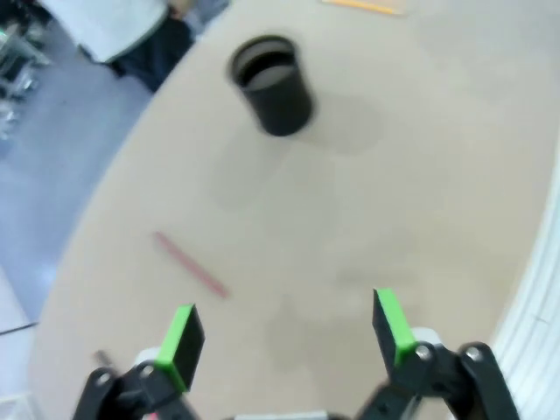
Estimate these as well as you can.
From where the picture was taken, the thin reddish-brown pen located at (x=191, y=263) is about 38.6 cm away.
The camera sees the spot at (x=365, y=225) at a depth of 33.9 cm.
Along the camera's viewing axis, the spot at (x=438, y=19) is 38.0 cm out.
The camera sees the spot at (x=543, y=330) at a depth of 34.6 cm.
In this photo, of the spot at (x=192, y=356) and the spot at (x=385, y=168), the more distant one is the spot at (x=385, y=168).
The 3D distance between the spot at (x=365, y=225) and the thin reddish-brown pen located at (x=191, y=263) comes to 21.6 cm.
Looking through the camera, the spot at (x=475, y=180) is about 31.4 cm away.
